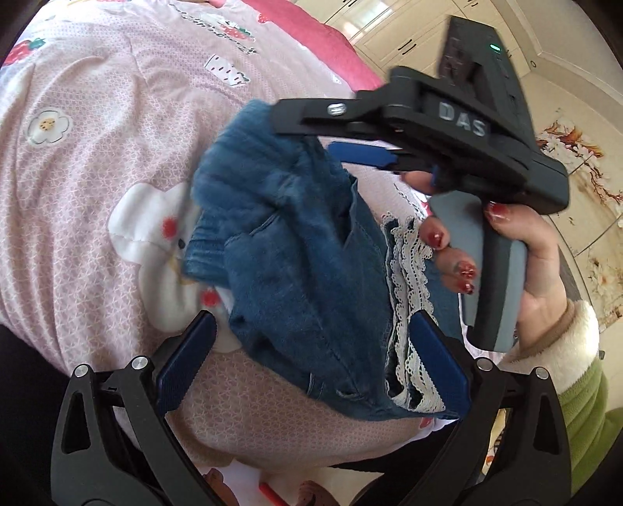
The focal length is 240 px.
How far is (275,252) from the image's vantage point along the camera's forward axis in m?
0.092

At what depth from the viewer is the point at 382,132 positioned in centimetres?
8.2

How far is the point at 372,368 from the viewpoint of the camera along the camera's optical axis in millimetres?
128

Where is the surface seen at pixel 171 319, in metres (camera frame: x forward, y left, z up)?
(0.091, 0.063, -0.032)

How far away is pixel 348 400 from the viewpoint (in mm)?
117

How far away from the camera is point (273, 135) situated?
9.7 cm

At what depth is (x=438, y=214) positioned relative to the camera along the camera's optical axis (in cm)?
12.5

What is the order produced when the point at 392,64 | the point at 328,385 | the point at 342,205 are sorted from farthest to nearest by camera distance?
the point at 392,64, the point at 342,205, the point at 328,385

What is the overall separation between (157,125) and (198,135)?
0.098 ft

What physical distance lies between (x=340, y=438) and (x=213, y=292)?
0.438 feet

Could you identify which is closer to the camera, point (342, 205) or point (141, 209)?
point (141, 209)

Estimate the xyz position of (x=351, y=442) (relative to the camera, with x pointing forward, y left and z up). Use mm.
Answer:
(135, -30, -147)

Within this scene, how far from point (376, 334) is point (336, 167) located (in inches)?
4.41

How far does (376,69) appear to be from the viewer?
6.625 feet

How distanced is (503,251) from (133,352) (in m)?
0.189

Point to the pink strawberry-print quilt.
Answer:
(97, 175)

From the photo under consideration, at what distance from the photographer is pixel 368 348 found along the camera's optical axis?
0.129 metres

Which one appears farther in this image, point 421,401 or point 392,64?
point 392,64
